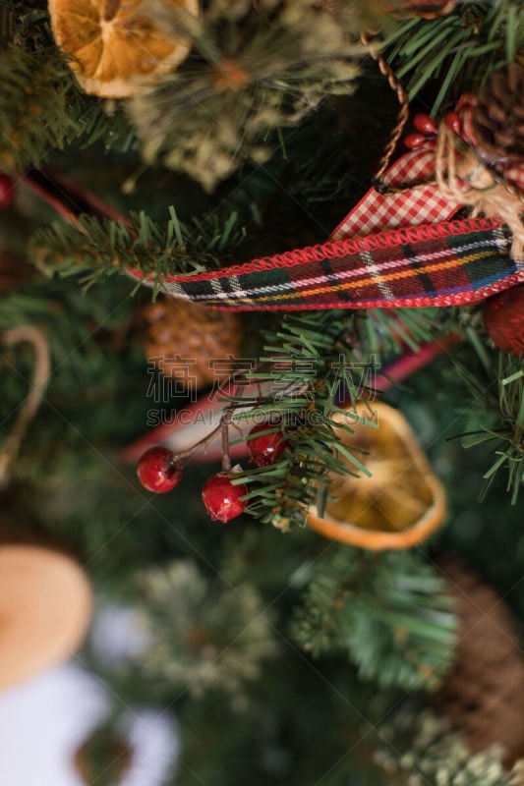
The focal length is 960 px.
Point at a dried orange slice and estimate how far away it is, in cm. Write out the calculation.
Pixel: (386, 488)
Opposite edges: (367, 547), (402, 416)
Size in the image = √((402 − 367)² + (547 − 416)²) = 136 px
Real size ≈ 6.2 cm
Depth = focal length × real size / size in the image = 960 × 6.2 / 136 = 43.8 cm
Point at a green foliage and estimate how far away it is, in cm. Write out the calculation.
Pixel: (134, 247)
Opposite edges: (29, 251), (242, 239)
Size in the image = √((242 − 29)² + (251 − 239)²) = 213 px
Real size ≈ 8.0 cm
Depth = focal length × real size / size in the image = 960 × 8.0 / 213 = 36.1 cm
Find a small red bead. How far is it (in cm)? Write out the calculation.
Pixel: (223, 497)
Opposite edges: (214, 475), (231, 518)
Size in the image = √((231 − 214)² + (518 − 475)²) = 46 px
Real size ≈ 1.7 cm
Depth = focal length × real size / size in the image = 960 × 1.7 / 46 = 35.5 cm
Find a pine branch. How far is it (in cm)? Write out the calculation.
Pixel: (304, 414)
Opposite edges: (284, 528), (321, 311)
Size in the image = √((321 − 284)² + (528 − 311)²) = 220 px
Real size ≈ 8.1 cm
Depth = focal length × real size / size in the image = 960 × 8.1 / 220 = 35.3 cm
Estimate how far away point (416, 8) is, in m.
0.30
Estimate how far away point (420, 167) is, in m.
0.33
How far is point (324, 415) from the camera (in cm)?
34.9
